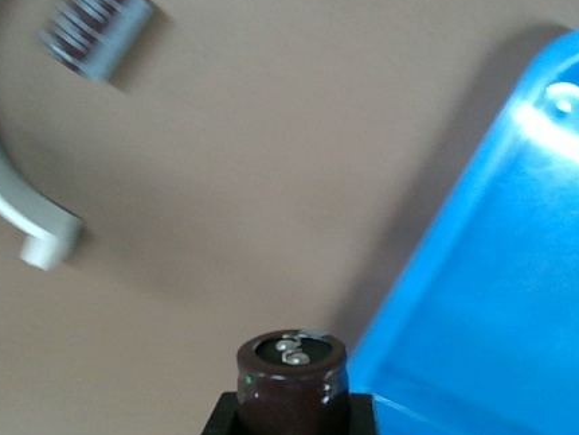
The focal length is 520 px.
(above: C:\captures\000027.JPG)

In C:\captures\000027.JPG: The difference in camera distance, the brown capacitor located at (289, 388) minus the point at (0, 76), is -154 mm.
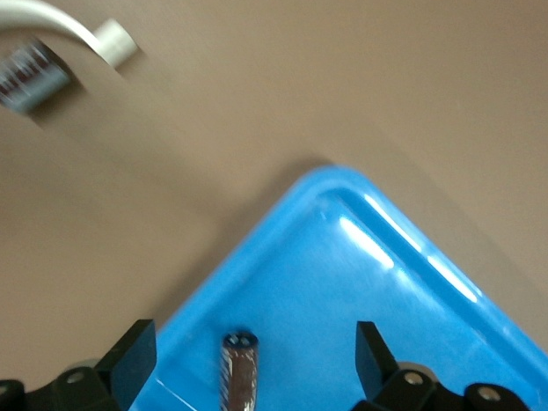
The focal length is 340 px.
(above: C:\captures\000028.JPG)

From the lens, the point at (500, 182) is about 282 mm away.
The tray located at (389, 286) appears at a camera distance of 284 mm.
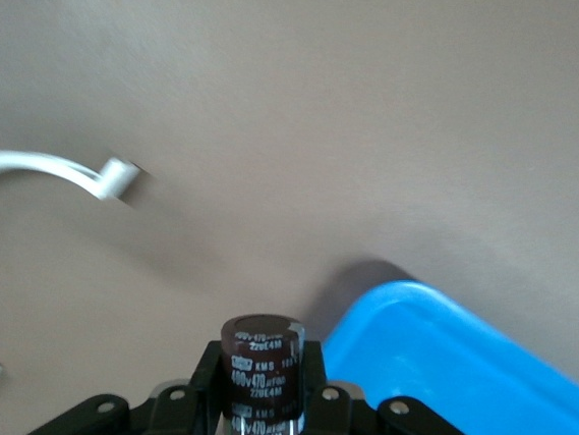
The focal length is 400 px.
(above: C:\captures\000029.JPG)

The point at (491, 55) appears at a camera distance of 250 mm.
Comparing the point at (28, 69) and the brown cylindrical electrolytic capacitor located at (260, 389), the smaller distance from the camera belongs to the brown cylindrical electrolytic capacitor located at (260, 389).
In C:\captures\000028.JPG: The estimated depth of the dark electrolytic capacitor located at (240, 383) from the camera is 265 mm.
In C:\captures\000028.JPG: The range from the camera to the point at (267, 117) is 266 mm.
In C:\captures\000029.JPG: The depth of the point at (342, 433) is 91 mm.
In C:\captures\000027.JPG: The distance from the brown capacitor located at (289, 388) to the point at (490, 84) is 207 mm.
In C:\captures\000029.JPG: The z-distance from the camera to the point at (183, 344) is 273 mm.
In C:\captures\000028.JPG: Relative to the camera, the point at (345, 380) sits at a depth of 292 mm.
